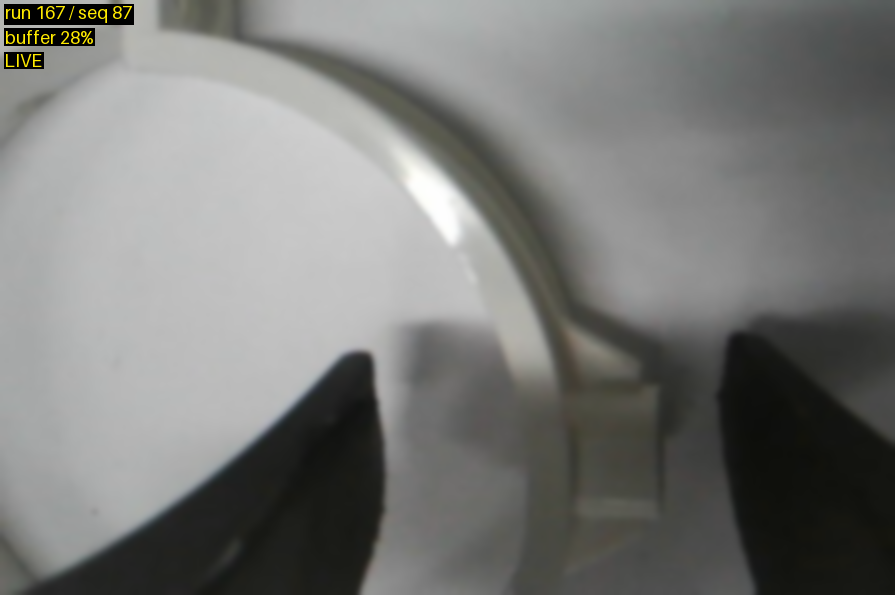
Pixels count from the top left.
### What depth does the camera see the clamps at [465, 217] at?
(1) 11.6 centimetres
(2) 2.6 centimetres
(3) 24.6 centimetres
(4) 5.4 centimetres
(1) 11.6 centimetres

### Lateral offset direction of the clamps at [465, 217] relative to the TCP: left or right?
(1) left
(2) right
(1) left

